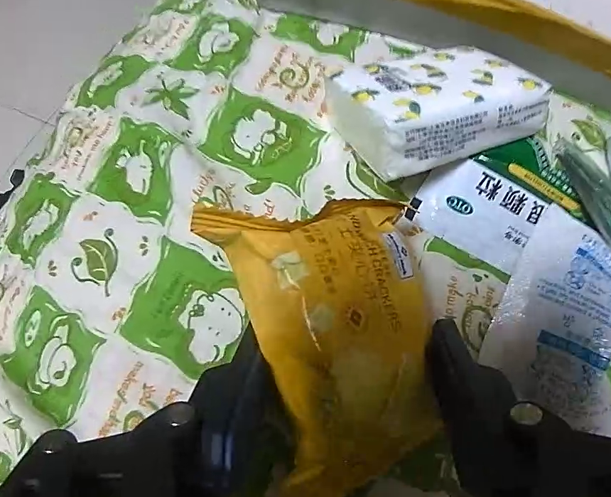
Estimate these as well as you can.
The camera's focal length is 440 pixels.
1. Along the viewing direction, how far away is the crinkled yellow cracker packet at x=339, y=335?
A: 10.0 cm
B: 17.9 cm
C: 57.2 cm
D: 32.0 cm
A
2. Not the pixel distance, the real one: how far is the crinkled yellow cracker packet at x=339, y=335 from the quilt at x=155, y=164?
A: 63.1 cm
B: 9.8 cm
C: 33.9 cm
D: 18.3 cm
B
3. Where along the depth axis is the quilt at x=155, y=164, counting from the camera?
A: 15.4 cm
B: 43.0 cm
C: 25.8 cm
A
